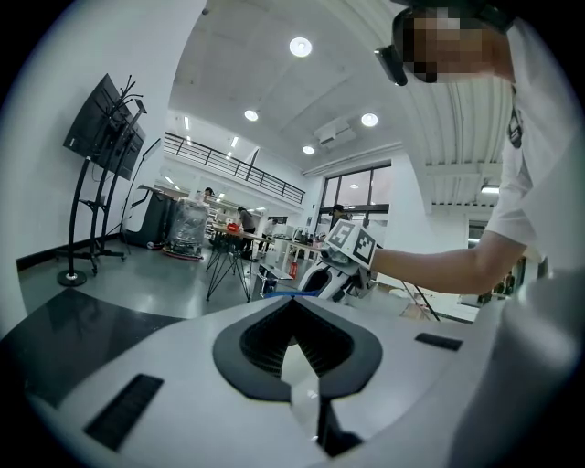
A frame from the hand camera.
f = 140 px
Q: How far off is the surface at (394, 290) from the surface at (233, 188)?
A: around 680 cm
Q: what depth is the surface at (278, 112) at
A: around 464 cm
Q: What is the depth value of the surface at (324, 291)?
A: around 23 cm
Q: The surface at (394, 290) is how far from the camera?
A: around 304 cm
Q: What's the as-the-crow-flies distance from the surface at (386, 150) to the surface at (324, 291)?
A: around 596 cm
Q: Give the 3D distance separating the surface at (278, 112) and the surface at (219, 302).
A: around 654 cm
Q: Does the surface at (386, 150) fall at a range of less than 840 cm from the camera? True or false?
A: true
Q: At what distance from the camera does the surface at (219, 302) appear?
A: around 125 cm
